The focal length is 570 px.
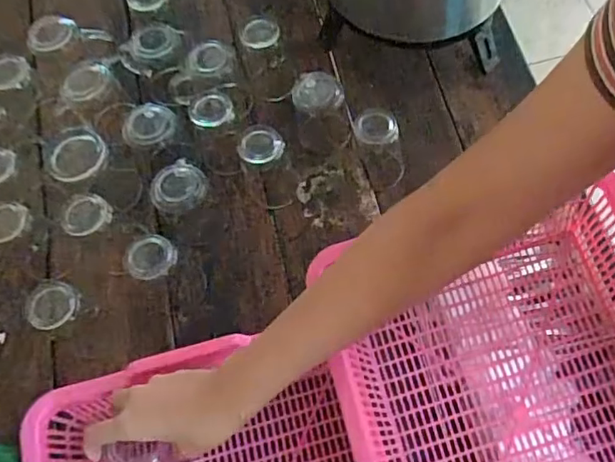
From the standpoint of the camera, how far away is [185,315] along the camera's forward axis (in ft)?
2.333

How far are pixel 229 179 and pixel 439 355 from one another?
0.352 meters

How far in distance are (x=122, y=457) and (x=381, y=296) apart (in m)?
0.281

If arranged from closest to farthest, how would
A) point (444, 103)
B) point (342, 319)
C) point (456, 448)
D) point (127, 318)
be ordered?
point (342, 319), point (456, 448), point (127, 318), point (444, 103)

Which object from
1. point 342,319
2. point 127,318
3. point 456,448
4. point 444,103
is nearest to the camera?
point 342,319

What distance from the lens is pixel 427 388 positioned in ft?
1.849

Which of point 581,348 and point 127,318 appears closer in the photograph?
point 581,348

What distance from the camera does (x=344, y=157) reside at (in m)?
0.755

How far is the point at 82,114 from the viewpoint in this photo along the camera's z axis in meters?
0.778

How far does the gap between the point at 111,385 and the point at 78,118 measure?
37.3cm

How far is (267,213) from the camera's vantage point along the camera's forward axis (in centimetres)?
74.0

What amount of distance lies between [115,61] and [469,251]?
2.045 feet

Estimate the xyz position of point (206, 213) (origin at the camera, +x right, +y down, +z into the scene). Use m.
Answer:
(-0.118, -0.020, 0.735)

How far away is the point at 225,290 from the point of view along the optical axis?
0.708 metres

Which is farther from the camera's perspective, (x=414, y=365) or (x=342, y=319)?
(x=414, y=365)

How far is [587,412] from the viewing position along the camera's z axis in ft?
1.693

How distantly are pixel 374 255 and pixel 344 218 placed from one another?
12.96 inches

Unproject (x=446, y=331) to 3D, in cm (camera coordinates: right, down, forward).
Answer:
(14.9, 10.8, 58.2)

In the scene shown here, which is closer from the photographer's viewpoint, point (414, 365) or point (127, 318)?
point (414, 365)

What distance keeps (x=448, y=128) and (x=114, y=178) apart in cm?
43.1

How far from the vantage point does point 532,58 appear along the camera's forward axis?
164.8 centimetres

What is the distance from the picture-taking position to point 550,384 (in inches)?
21.07

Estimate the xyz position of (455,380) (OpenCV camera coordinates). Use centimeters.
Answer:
(15.4, 15.5, 55.9)
